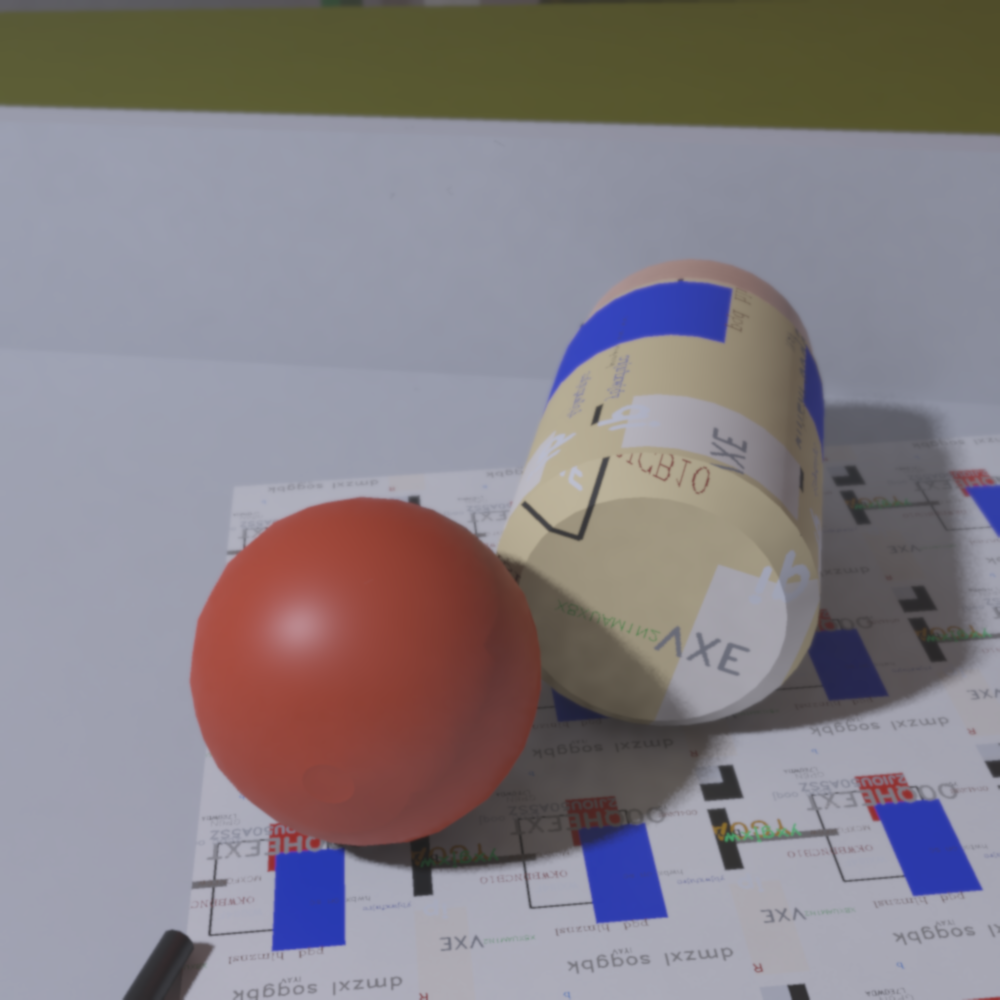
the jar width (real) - 62mm
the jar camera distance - 296mm
